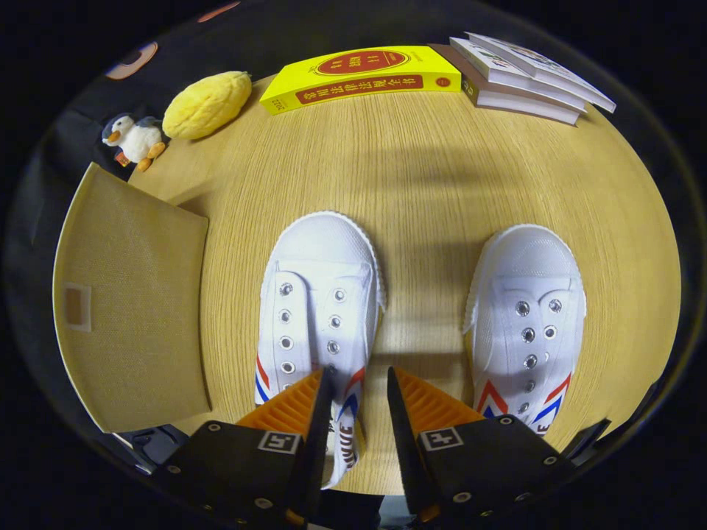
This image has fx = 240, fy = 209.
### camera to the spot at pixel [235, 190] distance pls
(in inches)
9.8 inches

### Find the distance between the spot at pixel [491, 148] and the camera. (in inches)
7.1 inches

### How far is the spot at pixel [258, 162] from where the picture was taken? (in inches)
9.9 inches

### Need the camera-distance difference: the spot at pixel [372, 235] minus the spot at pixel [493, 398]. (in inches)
3.6 inches

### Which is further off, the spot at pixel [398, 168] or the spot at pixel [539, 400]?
the spot at pixel [398, 168]

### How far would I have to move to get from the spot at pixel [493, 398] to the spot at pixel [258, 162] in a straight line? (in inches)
13.2 inches

